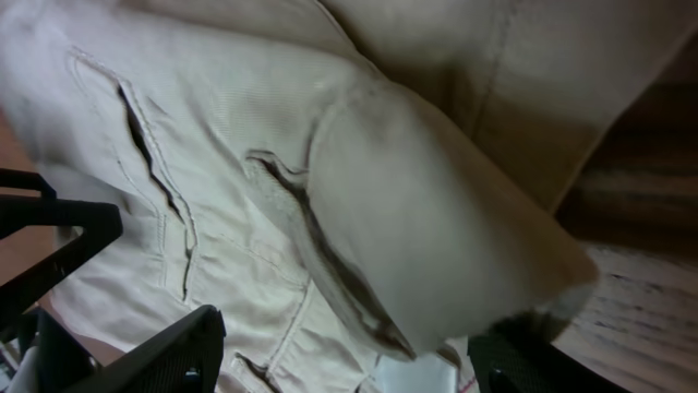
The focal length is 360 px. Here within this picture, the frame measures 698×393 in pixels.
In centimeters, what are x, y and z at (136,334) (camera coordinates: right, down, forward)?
(-13.0, 8.7, 21.8)

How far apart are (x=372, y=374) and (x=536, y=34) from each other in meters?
0.131

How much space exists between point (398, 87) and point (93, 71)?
0.437 feet

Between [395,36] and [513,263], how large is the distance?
69 mm

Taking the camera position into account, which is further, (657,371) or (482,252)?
(657,371)

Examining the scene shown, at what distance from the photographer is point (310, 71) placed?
0.314ft

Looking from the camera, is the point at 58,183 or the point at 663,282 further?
the point at 58,183

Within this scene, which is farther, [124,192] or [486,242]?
[124,192]

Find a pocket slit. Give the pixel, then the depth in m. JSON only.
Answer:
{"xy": [147, 153], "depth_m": 0.149}

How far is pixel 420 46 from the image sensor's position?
10.0 centimetres

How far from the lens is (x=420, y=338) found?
0.090 metres

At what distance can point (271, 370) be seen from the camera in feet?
0.552

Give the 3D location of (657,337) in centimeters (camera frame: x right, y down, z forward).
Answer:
(8.7, 4.0, 9.8)

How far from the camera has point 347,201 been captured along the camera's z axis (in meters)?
0.094

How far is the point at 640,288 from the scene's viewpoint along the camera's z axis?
0.096m

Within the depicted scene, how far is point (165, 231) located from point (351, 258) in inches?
4.36

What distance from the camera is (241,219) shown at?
13.9cm

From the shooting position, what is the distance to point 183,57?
0.117 metres
